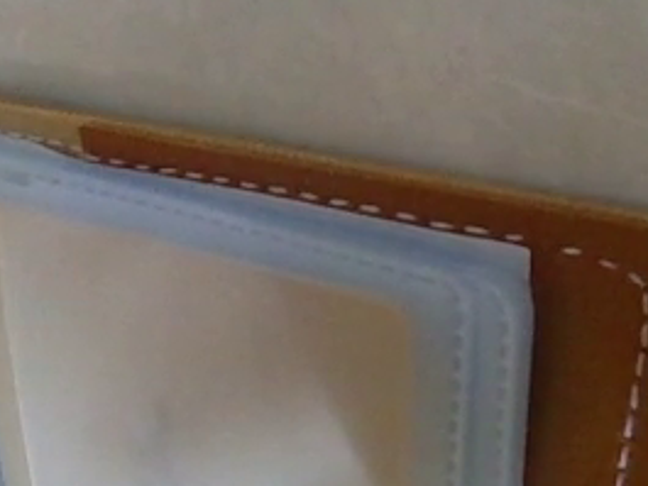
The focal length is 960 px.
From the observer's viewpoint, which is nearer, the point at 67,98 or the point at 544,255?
the point at 544,255

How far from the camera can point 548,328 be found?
0.08 m

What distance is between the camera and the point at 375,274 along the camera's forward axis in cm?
8.1

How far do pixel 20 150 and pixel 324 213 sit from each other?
0.03m

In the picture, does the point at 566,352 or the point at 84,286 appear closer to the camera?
the point at 566,352

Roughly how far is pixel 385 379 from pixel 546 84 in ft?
0.10

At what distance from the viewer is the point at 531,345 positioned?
79 mm

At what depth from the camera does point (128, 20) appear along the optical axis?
0.302 ft

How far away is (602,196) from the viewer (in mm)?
75

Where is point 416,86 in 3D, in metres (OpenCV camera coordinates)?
(0.008, -0.013, 0.079)

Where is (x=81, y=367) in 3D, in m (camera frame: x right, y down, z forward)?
(-0.027, 0.014, 0.105)

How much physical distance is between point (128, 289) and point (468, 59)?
42mm

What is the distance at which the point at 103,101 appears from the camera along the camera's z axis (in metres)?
0.10

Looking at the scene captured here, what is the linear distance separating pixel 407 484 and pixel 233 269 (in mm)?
26

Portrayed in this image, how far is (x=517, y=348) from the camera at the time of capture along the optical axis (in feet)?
0.25

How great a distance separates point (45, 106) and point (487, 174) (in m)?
0.05

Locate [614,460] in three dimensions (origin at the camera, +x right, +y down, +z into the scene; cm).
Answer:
(2.4, 1.8, 8.0)

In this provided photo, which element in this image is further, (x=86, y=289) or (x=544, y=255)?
(x=86, y=289)

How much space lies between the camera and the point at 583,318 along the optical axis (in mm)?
76

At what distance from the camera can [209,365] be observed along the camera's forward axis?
0.312 ft

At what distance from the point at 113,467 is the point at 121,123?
4.0 cm
